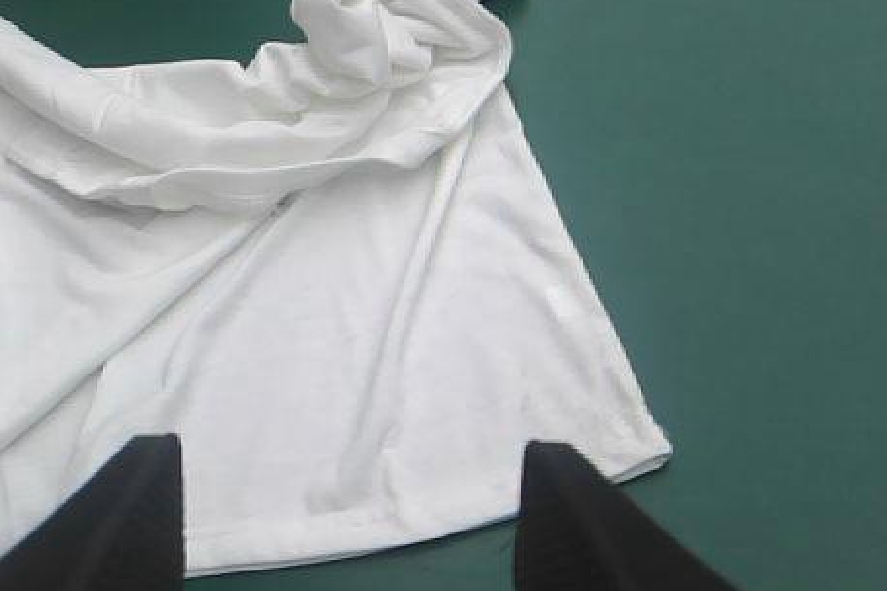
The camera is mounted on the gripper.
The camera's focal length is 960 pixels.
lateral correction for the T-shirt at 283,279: left
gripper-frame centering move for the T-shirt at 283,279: left: 3.3 cm and down: 12.5 cm
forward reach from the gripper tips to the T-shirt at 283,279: 38.1 cm
